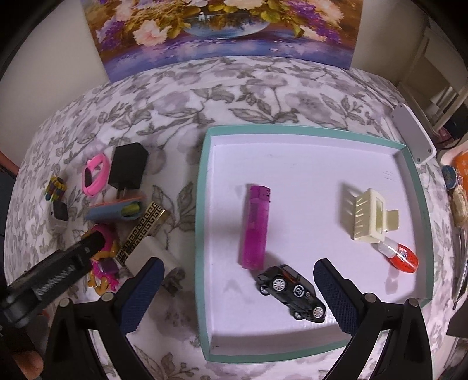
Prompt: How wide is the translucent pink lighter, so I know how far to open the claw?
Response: Approximately 0.8 inches.

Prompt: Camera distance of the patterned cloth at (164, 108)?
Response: Estimated at 9.2 inches.

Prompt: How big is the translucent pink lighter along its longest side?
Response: Maybe 3.1 inches.

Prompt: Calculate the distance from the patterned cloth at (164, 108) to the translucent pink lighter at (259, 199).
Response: I get 8.1 inches.

